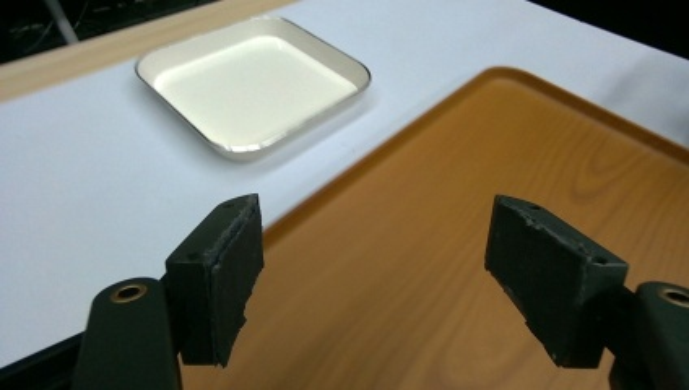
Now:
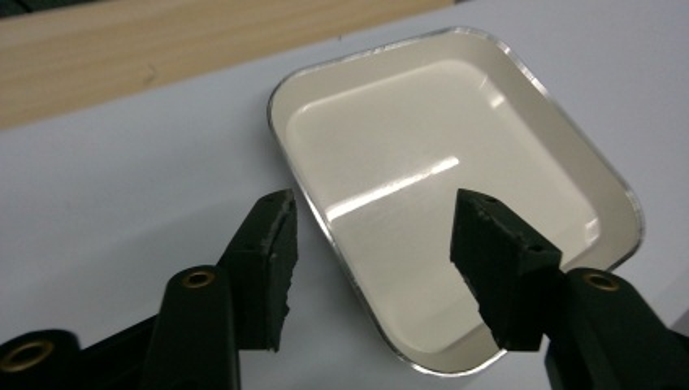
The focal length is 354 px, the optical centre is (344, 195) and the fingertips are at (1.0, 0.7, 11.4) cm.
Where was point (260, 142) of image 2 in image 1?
[139, 93]
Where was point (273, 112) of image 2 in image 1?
[142, 74]
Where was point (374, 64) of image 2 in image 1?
[206, 43]
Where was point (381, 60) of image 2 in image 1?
[210, 41]
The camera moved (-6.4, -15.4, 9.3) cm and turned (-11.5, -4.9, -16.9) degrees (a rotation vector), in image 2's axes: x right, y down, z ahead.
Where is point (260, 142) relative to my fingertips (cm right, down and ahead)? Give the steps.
Match in image 1: (139, 93)
Lens distortion: small
With the camera's turn undone = (139, 93) rotated by (11.5, 4.9, 16.9) degrees = (210, -39)
Shift in y = -39 - 142 = -181 px
Pixels from centre = -39 - 195 = -234 px
Depth = (focal length * move down - pixels from centre * move ahead) / shift = (354 * (-15.4) - (-234) * 9.3) / (-181) = (-5451.6 - (-2176.2)) / (-181) = -3275.4 / (-181) = 18.1 cm
Right of the camera = (x - centre x) * depth / focal length = (260 - 344) * 18.1 / 354 = -4.3 cm
Down from the camera = (y - centre y) * depth / focal length = (142 - 195) * 18.1 / 354 = -2.7 cm
From the fingertips = (right, down, depth) - fingertips = (-4.3, -2.7, 18.1) - (1.0, 0.7, 11.4) = (-5.3, -3.4, 6.7) cm
Would the fingertips close on that exact spot? no
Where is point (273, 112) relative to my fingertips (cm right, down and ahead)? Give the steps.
Match in image 1: (142, 74)
Lens distortion: small
With the camera's turn undone = (142, 74) rotated by (11.5, 4.9, 16.9) degrees = (217, -60)
Shift in y = -60 - 112 = -172 px
Pixels from centre = -60 - 195 = -255 px
Depth = (focal length * move down - pixels from centre * move ahead) / shift = (354 * (-15.4) - (-255) * 9.3) / (-172) = (-5451.6 - (-2371.5)) / (-172) = -3080.1 / (-172) = 17.9 cm
Right of the camera = (x - centre x) * depth / focal length = (273 - 344) * 17.9 / 354 = -3.6 cm
Down from the camera = (y - centre y) * depth / focal length = (112 - 195) * 17.9 / 354 = -4.2 cm
From the fingertips = (right, down, depth) - fingertips = (-3.6, -4.2, 17.9) - (1.0, 0.7, 11.4) = (-4.6, -4.9, 6.5) cm
Would the fingertips close on that exact spot? no
